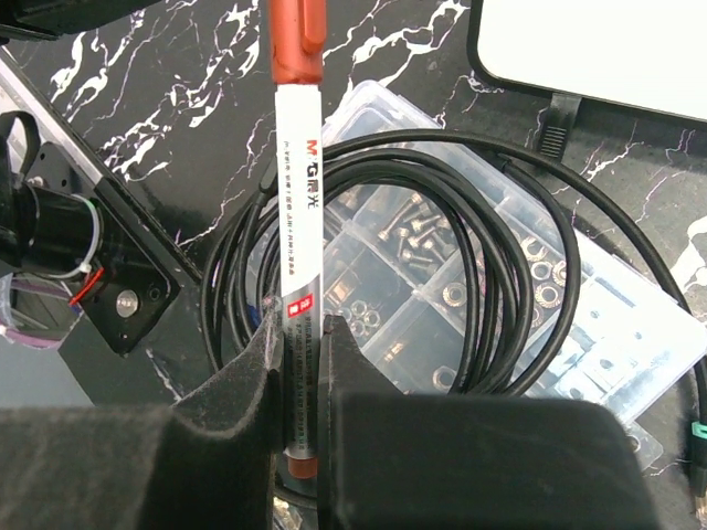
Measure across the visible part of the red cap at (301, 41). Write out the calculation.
Physical size ≈ 1.1 cm
Opposite edges: (272, 41), (324, 41)
Size in the image = 324 − 272 = 52 px
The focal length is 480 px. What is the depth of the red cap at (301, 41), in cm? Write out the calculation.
Depth = focal length × physical size ÷ size in the image = 480 × 1.1 ÷ 52 = 10.2 cm
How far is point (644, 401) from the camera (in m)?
0.189
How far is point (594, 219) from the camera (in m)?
0.243
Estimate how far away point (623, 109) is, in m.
0.223
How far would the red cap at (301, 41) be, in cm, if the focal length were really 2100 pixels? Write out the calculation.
Depth = focal length × physical size ÷ size in the image = 2100 × 1.1 ÷ 52 = 44.4 cm
